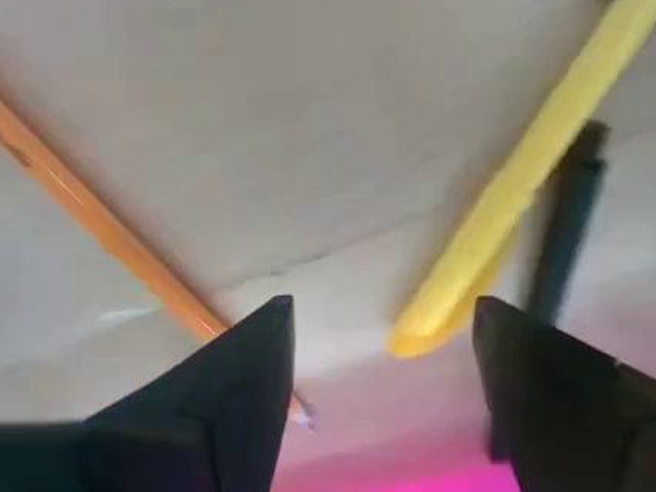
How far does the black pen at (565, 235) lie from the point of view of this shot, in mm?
The depth is 135 millimetres.
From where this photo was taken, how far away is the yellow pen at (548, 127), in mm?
The yellow pen at (548, 127) sits about 115 millimetres away.
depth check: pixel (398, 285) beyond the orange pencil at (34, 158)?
Yep
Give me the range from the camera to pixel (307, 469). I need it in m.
Estimated at 0.212 metres.
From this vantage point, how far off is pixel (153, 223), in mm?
The camera is 139 millimetres from pixel (153, 223).
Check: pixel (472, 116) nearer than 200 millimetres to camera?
Yep
